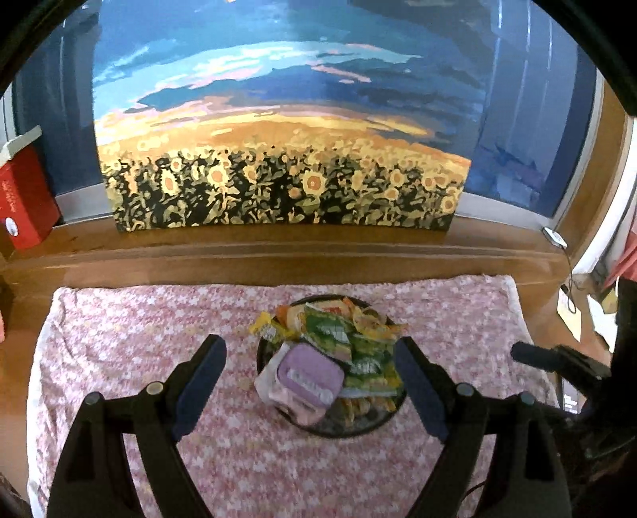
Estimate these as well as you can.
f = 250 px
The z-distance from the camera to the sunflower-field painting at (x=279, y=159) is 24.7 centimeters.
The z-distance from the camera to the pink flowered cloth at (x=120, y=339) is 24.4 centimeters.
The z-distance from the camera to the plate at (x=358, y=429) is 20.4 centimeters.
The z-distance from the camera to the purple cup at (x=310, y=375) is 19.7 centimeters.
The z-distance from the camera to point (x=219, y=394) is 22.4 centimeters.
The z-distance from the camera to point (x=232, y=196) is 26.9 centimeters.
